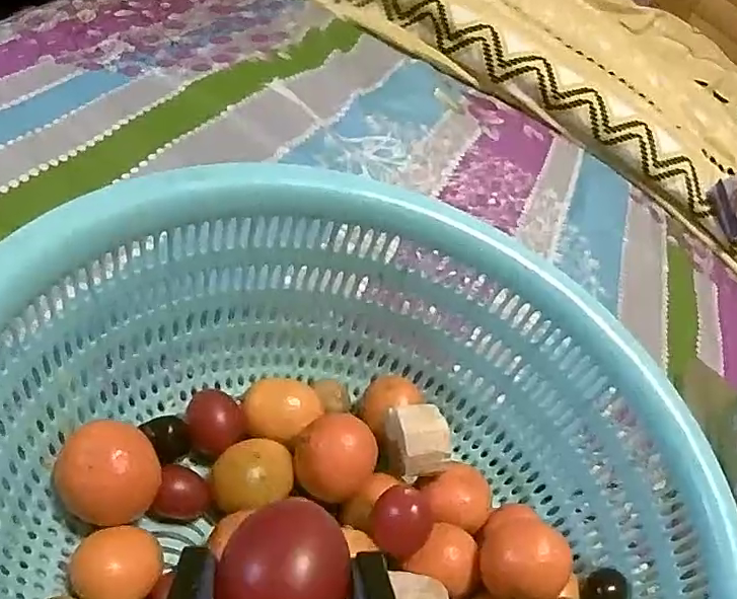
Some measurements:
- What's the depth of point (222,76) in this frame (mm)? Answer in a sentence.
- Measured from the camera, point (222,76) is 520 millimetres away.
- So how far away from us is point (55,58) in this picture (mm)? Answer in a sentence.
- The range from the camera to point (55,58) is 480 millimetres.
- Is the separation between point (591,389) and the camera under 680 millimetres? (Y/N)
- Y
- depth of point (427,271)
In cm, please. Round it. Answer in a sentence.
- From where the picture was taken, point (427,271) is about 31 centimetres away.
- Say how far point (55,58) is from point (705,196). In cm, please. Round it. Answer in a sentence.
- The segment joining point (55,58) and point (705,196) has a length of 74 centimetres.
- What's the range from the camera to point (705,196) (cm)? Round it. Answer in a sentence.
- Point (705,196) appears at a camera distance of 71 centimetres.
